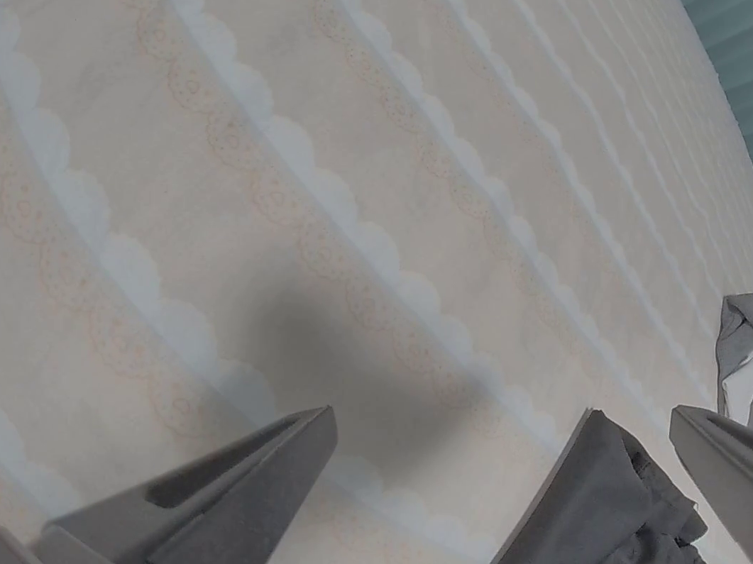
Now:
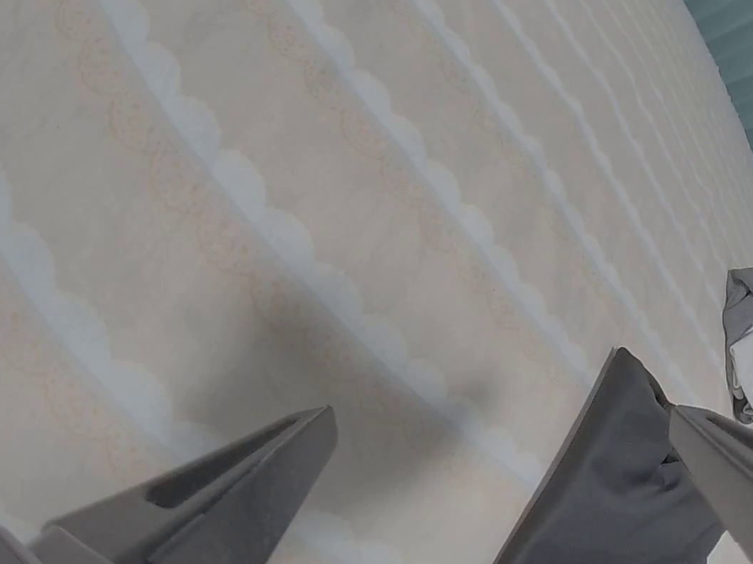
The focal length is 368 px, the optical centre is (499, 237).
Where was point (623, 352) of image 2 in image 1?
[597, 414]
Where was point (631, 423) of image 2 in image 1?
[600, 497]
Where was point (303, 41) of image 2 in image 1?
[209, 87]
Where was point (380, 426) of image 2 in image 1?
[305, 525]
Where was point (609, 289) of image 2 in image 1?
[585, 344]
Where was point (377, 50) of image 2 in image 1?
[302, 89]
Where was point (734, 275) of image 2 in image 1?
[729, 302]
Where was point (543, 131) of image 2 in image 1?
[511, 168]
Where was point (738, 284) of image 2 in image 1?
[733, 312]
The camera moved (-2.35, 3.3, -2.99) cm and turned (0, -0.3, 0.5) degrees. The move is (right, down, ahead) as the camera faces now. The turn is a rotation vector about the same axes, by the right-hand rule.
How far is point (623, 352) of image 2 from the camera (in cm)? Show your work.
Match in image 1: (597, 414)
Lens distortion: too large to triangulate
Depth by eye ≈ 25.5 cm
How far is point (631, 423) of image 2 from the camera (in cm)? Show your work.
Match in image 1: (600, 497)
Lens distortion: too large to triangulate
Depth by eye ≈ 22.6 cm
